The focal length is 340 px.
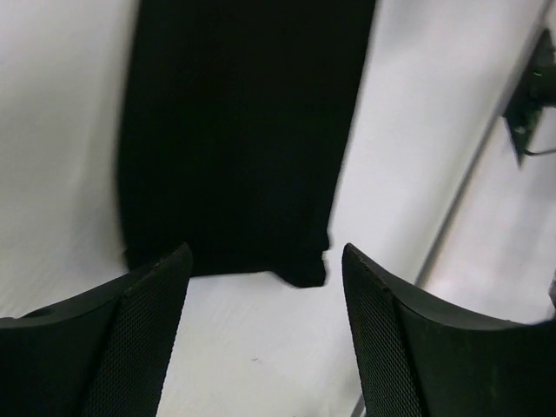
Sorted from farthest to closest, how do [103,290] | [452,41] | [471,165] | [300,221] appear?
[471,165] → [452,41] → [300,221] → [103,290]

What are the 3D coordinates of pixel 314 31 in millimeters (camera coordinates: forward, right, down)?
(257, 27, -137)

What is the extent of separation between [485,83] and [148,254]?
47.3cm

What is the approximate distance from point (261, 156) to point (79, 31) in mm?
126

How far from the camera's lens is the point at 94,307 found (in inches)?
3.16

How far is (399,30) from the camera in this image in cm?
32.8

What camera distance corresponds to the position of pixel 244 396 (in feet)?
0.896

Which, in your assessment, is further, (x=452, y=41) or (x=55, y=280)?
(x=452, y=41)

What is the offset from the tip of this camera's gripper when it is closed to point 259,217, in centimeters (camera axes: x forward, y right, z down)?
(9.8, -0.8, -1.2)

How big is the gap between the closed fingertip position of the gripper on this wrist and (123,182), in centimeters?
9.9

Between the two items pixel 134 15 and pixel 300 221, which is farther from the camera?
pixel 300 221

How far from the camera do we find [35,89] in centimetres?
16.7

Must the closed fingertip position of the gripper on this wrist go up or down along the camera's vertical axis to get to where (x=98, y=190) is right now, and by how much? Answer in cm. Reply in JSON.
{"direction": "up", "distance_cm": 2.8}

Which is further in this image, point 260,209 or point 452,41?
point 452,41

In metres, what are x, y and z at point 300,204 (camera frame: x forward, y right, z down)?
(0.270, 0.017, -0.006)

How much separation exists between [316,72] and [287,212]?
0.110 m

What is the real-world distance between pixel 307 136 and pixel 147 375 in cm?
20.7

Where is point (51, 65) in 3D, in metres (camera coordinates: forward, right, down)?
(0.170, -0.114, -0.074)

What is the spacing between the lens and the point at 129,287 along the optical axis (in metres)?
0.095

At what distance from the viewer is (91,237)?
19.2 cm

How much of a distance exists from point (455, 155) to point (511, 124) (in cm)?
15.0

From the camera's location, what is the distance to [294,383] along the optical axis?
30.6 centimetres

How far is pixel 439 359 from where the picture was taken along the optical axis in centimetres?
5.9

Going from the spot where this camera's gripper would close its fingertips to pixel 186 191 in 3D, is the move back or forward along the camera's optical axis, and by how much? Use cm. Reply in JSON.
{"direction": "forward", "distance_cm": 6.3}

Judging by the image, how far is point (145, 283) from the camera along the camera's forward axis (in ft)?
0.328

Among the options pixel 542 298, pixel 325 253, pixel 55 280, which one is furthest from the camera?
pixel 542 298

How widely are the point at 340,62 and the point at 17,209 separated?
0.243 metres
